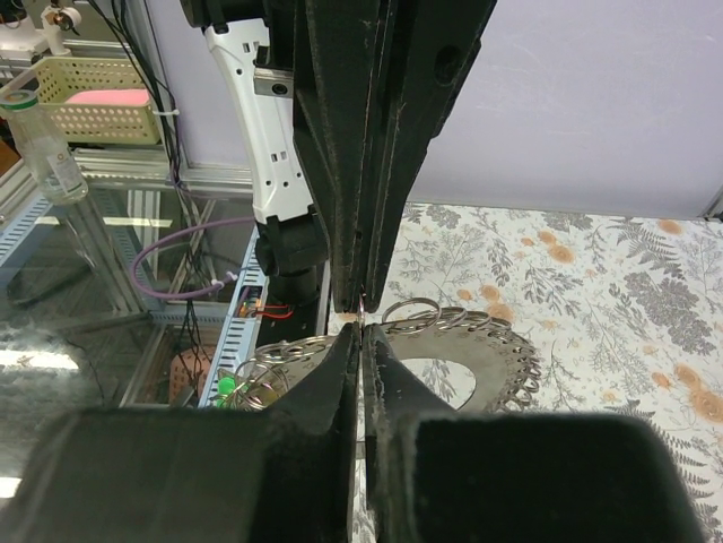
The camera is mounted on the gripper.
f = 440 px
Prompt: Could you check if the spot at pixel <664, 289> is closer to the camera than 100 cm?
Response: Yes

